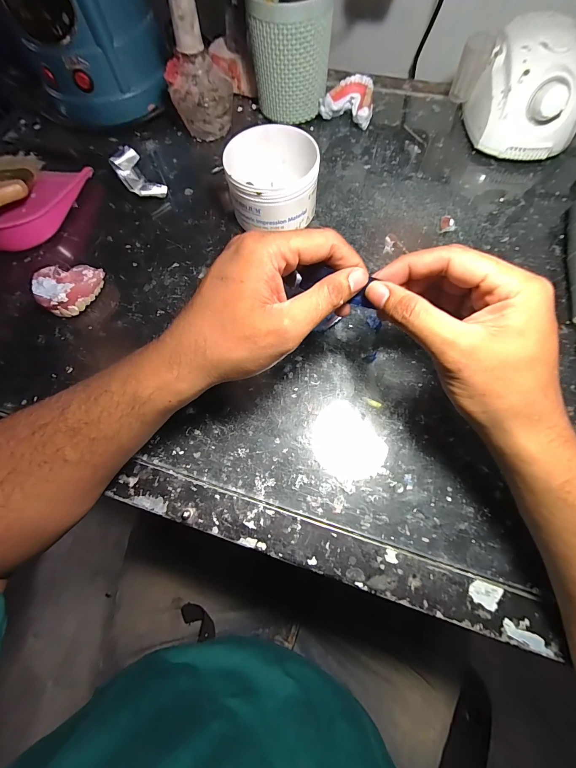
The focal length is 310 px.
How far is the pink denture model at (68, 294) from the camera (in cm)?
30.5
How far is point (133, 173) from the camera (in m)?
0.349
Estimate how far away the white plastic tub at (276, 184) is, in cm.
32.1
